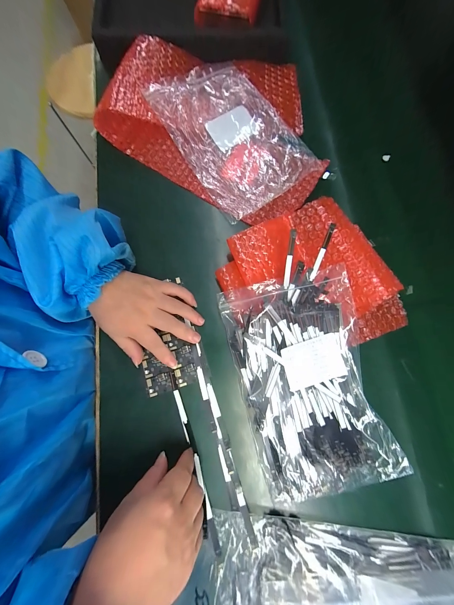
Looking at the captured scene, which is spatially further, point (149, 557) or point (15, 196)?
point (15, 196)

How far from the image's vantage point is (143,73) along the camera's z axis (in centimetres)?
33.8

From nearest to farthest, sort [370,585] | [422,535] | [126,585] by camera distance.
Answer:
[126,585] < [370,585] < [422,535]

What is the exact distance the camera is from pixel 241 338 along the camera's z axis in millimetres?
264

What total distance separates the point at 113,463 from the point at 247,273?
0.28m

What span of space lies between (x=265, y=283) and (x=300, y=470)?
0.20 metres

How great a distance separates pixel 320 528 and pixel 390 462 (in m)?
0.10

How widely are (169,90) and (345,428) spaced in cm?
51.6

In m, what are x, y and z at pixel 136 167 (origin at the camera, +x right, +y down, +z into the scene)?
(-0.134, -0.202, 0.339)

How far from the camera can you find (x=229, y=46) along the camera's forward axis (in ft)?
1.17

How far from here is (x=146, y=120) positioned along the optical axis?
1.072ft

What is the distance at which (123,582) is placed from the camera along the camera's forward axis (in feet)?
0.50

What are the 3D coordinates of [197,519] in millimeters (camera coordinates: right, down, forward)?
(-26, 193, 202)

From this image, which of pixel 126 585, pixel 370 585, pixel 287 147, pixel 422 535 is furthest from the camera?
pixel 287 147

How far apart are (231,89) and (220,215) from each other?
0.21 m

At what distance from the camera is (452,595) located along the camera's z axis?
211mm

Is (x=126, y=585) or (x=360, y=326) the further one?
(x=360, y=326)

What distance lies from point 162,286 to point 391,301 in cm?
28.4

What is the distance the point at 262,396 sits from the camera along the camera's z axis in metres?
0.26

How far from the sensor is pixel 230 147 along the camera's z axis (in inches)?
13.18

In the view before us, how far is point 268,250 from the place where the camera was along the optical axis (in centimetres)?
27.9

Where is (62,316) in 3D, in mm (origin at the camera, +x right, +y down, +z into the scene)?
(-173, 14, 239)

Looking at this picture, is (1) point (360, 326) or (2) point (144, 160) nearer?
(1) point (360, 326)
